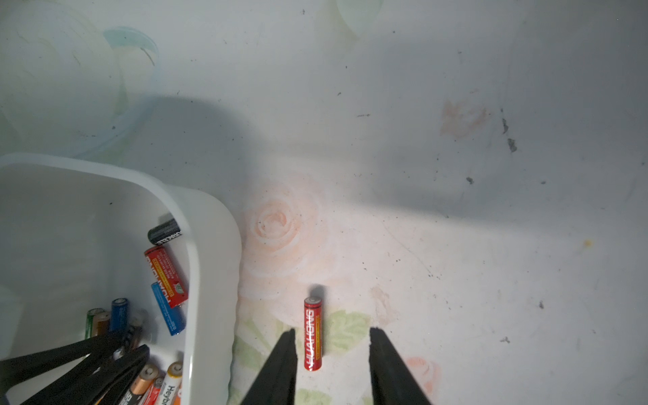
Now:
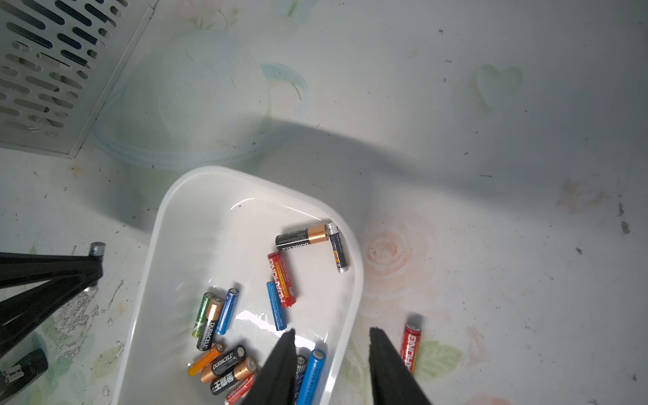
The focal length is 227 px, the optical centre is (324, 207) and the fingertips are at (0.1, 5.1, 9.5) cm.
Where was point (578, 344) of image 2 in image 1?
[482, 283]
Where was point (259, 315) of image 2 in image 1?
[151, 321]
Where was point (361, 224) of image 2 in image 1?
[243, 197]
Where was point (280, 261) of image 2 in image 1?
[159, 257]
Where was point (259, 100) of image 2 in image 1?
[108, 74]
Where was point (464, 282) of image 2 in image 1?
[361, 240]
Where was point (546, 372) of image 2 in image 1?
[456, 319]
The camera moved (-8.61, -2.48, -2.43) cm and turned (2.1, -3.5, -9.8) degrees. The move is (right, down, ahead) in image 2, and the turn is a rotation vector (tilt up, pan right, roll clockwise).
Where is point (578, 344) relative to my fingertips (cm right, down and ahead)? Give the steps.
Match in image 1: (482, 283)
Lens distortion: small
With the camera's turn undone = (482, 283) rotated by (-2.1, 3.5, 9.8) degrees = (489, 325)
Shift in x = 489 − 578 = -89 px
Pixels from centre = 489 − 324 = 165 px
Depth = (focal length × move right − pixels from centre × move ahead) ÷ shift = (227 × (-8.61) − 165 × (-2.43)) ÷ (-89) = (-1954.47 − (-400.95)) ÷ (-89) = -1553.52 ÷ (-89) = 17.5 cm
Right of the camera ≈ 19.7 cm
Down from the camera ≈ 10.0 cm
Offset = (right, down, depth) − fingertips = (19.7, 10.0, 17.5) − (0.1, 5.1, 9.5) = (19.6, 4.9, 8.0) cm
If I closed now, would that point be between the fingertips? no
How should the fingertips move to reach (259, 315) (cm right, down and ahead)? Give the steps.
Match in image 1: (151, 321)
Lens distortion: small
With the camera's turn undone = (151, 321) rotated by (-2.1, 3.5, 9.8) degrees = (153, 297)
Shift in x = 153 − 259 = -106 px
Pixels from centre = 153 − 324 = -171 px
Depth = (focal length × move right − pixels from centre × move ahead) ÷ shift = (227 × (-8.61) − (-171) × (-2.43)) ÷ (-106) = (-1954.47 − 415.53) ÷ (-106) = -2370 ÷ (-106) = 22.4 cm
Right of the camera ≈ -6.4 cm
Down from the camera ≈ 10.0 cm
Offset = (right, down, depth) − fingertips = (-6.4, 10.0, 22.4) − (0.1, 5.1, 9.5) = (-6.5, 4.9, 12.9) cm
If I closed now, would that point be between the fingertips? no
